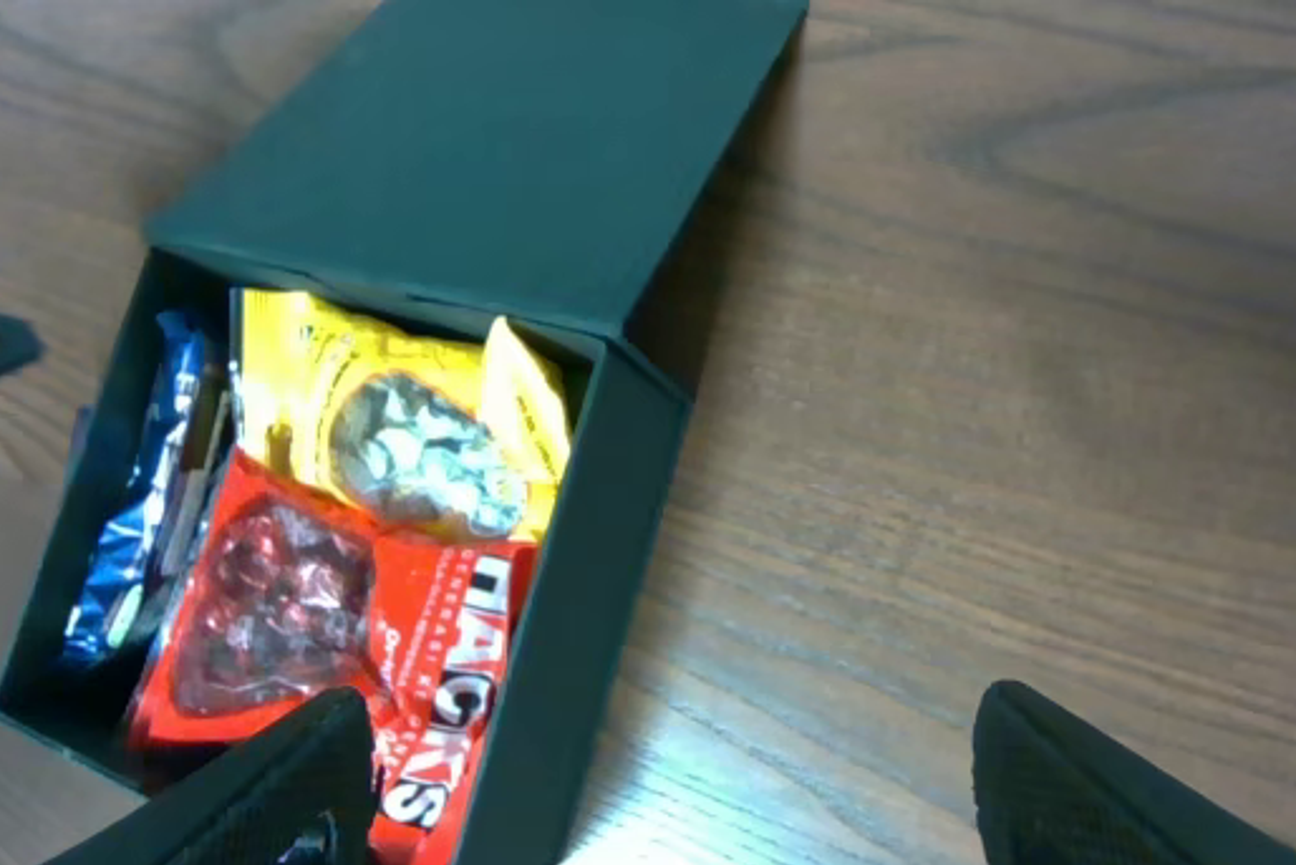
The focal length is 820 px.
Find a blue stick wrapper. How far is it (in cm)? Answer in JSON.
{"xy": [122, 558], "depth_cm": 29.9}
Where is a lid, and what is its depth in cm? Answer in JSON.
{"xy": [475, 172], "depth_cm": 29.7}
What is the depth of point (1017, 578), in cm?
26.6
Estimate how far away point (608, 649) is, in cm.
29.3
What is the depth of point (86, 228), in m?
0.43
